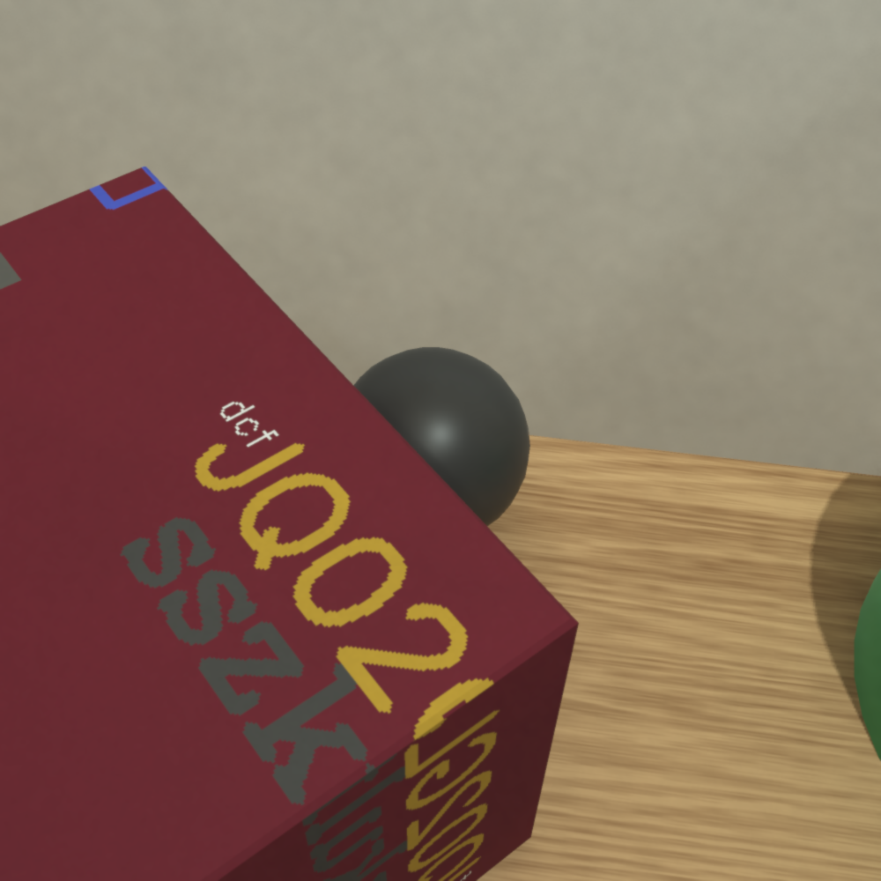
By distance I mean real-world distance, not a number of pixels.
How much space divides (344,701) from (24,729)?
0.036 metres

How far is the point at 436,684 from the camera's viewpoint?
0.129 meters

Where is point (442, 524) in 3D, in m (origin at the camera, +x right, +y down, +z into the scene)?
(0.000, 0.011, 0.143)

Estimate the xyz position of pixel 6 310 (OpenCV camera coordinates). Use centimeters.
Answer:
(-6.5, -2.0, 16.6)

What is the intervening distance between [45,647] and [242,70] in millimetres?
516

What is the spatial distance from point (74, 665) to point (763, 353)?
62.8cm

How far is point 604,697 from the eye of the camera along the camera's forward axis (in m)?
0.212

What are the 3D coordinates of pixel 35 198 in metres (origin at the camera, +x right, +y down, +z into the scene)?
(-0.251, -0.150, 0.685)

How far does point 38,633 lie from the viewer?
0.132m

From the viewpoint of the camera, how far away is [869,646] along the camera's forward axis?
0.209 m

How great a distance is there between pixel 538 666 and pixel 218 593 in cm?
4.0

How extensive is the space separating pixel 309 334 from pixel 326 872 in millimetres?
627

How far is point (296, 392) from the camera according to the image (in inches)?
6.17

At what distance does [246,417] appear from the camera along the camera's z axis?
0.154 m

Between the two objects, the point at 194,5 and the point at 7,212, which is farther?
the point at 7,212

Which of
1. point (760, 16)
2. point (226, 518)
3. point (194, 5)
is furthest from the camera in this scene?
point (194, 5)

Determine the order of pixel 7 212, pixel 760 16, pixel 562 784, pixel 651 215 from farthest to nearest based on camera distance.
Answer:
1. pixel 7 212
2. pixel 651 215
3. pixel 760 16
4. pixel 562 784

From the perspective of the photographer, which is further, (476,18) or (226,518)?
(476,18)

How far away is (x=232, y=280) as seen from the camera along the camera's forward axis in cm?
17.1

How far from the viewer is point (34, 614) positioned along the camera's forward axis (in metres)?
0.134

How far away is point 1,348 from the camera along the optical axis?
0.161 m

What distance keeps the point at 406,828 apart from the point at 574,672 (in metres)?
0.077
